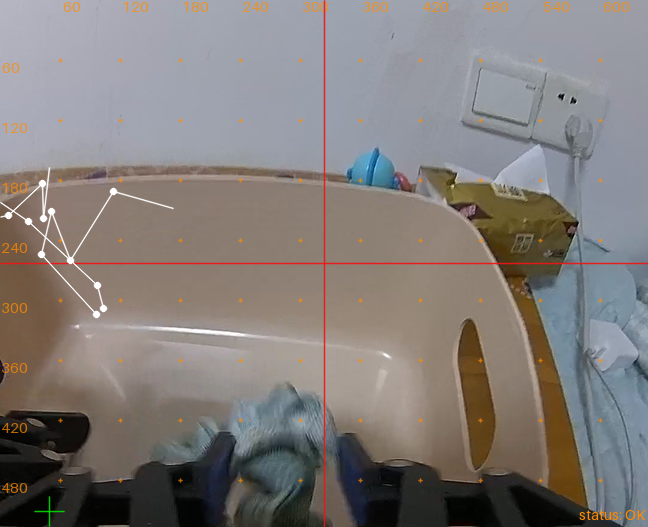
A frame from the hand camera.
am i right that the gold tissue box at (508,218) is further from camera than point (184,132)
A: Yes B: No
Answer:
B
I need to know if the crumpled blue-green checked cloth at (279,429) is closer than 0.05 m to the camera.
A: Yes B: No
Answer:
B
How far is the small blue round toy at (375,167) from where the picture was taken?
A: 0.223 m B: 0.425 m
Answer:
B
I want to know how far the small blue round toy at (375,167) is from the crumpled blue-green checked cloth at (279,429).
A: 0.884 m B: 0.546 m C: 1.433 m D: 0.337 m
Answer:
D
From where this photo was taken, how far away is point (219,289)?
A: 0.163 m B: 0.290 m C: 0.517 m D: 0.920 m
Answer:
B
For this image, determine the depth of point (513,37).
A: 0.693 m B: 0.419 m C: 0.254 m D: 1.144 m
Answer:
B
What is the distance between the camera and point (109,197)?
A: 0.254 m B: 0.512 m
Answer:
A
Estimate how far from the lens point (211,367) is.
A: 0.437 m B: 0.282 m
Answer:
B
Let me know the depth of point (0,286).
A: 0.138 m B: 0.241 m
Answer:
B
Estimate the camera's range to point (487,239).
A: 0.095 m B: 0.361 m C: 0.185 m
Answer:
B
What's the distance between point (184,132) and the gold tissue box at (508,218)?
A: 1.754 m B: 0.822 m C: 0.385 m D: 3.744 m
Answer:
C
